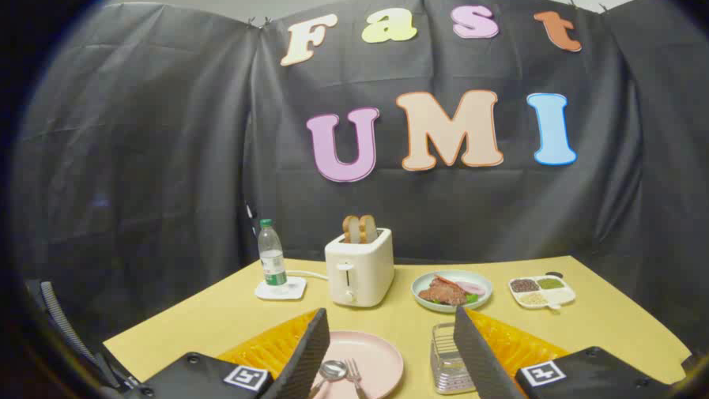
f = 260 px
Prompt: Looking at this photo, would you say the divided tray near x=541, y=291 is nearer to the camera than the spot near x=331, y=370? Reply YES or NO.
Response: NO.

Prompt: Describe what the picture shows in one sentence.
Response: A two-fingered gripper faces a yellow table set with a toaster, a bottle, a pink plate with cutlery, a wire basket, a plate of food and a divided tray, in front of a black backdrop with colorful letters reading "Fast UMI".

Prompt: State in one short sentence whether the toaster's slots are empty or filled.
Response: The toaster's slots are filled with slices of bread.

Prompt: I want to know how far pixel x=432, y=209 is from the camera. [millimeters]
Response: 860

Prompt: Out of the fork near x=362, y=389 and pixel x=390, y=107, which is closer in?
Response: fork near x=362, y=389

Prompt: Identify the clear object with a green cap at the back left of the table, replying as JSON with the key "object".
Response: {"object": "bottle"}

